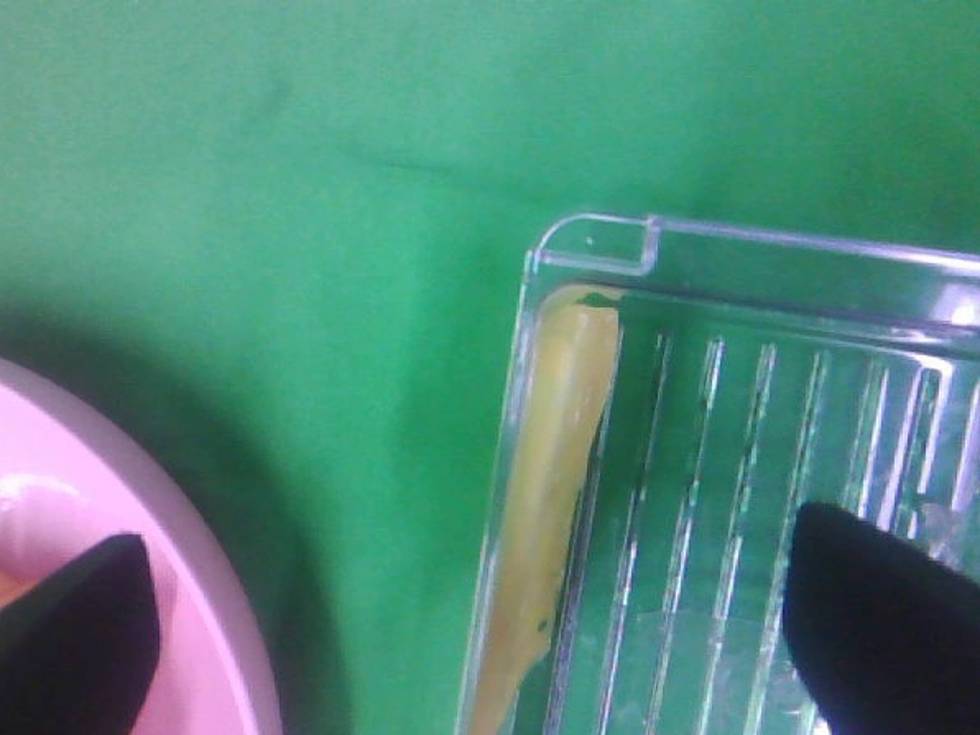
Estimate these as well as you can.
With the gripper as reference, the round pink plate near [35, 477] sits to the left.
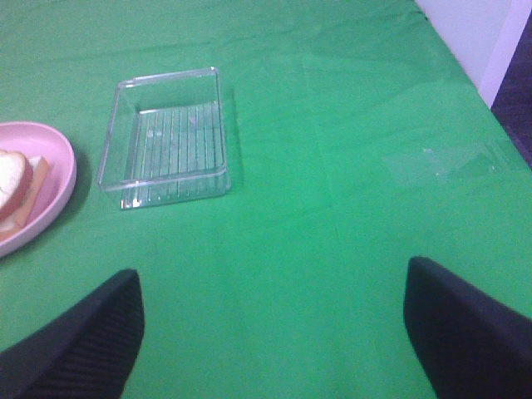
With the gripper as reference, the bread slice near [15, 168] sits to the left.
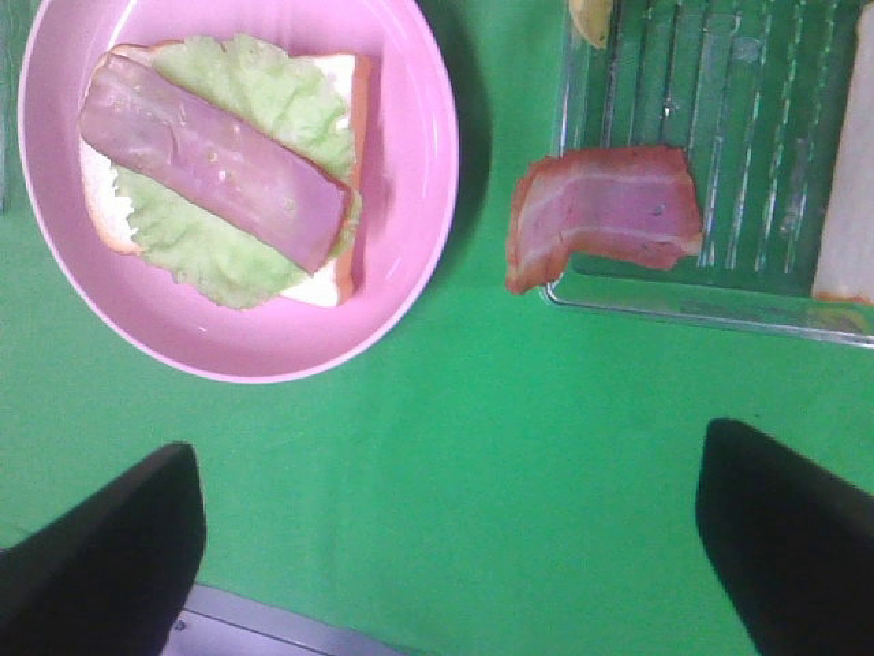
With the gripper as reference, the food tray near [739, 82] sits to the right.
